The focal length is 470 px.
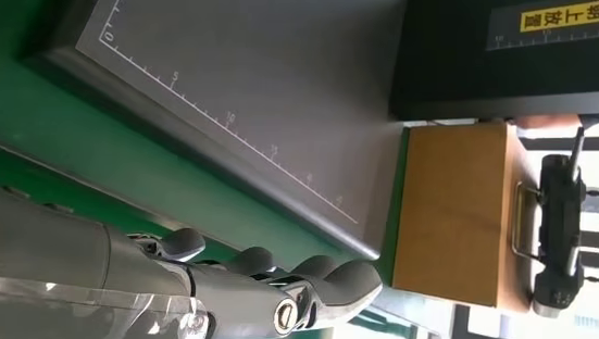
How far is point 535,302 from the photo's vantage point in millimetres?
595

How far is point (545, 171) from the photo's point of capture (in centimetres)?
61.1

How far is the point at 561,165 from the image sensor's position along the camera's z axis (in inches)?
23.53

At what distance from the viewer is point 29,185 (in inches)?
9.69

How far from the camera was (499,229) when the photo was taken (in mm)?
560

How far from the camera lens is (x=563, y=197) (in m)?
0.591

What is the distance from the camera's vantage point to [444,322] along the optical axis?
784 millimetres
